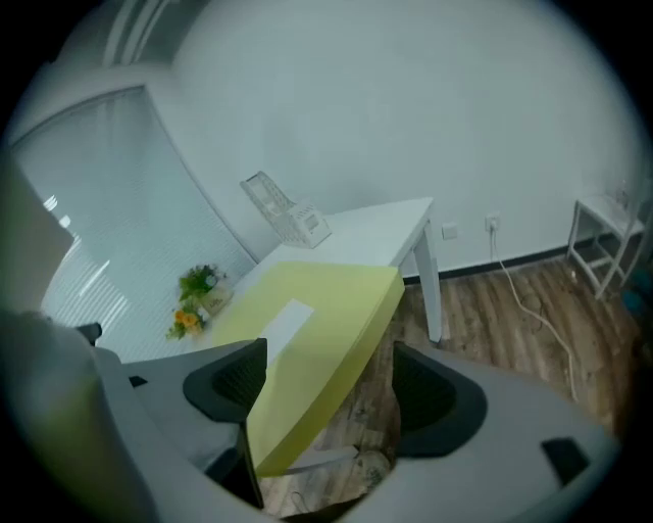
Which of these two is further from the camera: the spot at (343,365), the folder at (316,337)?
Probably the folder at (316,337).

